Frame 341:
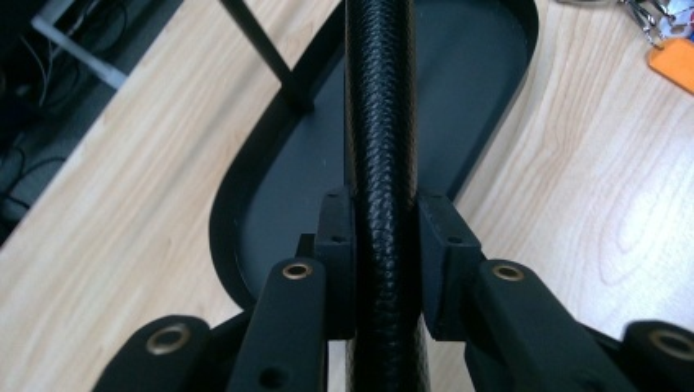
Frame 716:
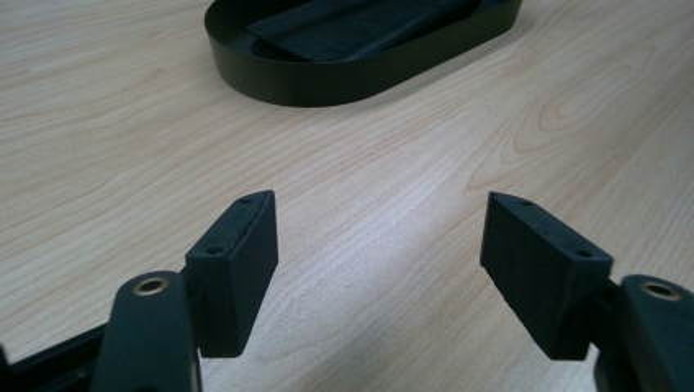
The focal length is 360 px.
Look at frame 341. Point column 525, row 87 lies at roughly 24.7 cm from the camera.
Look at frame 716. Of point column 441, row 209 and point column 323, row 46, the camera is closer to point column 441, row 209.
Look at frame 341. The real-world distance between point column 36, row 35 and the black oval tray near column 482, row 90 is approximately 178.7 cm.
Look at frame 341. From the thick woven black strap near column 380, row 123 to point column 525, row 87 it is 19.5 cm.
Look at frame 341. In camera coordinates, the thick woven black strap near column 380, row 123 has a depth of 10.0 cm.
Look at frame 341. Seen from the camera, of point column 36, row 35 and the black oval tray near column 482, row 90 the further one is point column 36, row 35.
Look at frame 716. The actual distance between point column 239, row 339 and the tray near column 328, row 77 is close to 17.7 cm.
